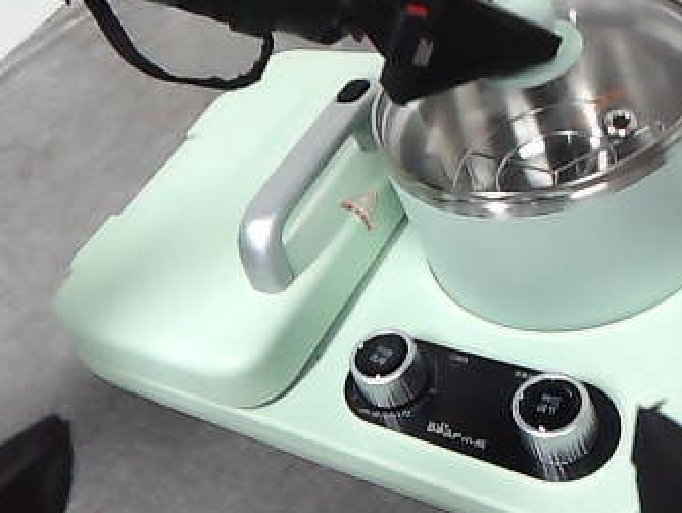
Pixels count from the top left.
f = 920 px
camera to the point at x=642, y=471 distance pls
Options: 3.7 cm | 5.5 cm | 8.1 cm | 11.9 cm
11.9 cm
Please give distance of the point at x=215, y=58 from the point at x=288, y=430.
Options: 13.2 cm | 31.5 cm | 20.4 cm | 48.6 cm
48.6 cm
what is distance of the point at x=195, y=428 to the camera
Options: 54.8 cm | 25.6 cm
54.8 cm
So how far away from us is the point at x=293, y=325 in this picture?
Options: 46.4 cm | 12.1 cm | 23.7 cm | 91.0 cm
46.4 cm
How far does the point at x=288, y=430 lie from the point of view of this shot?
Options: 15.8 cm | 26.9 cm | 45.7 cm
45.7 cm
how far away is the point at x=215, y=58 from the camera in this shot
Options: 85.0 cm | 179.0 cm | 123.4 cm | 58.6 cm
85.0 cm
